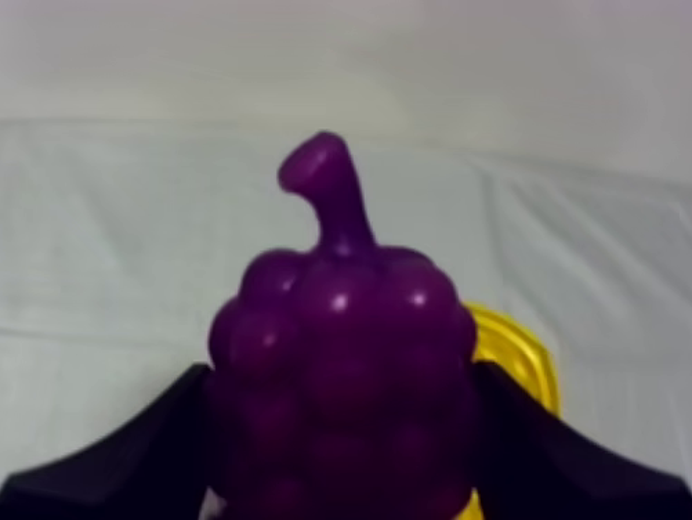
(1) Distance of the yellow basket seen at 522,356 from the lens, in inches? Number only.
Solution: 12.6
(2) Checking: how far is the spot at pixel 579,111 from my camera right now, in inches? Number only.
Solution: 19.5
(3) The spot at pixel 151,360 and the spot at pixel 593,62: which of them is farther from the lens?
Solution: spot at pixel 593,62
